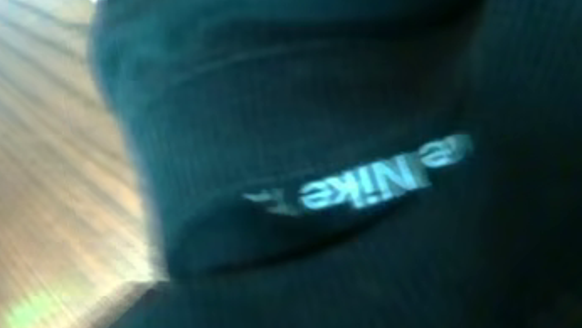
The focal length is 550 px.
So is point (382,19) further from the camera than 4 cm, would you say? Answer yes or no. Yes.
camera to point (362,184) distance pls 6.4 cm.
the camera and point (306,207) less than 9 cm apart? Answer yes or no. Yes.
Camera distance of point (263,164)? 6.5 cm.
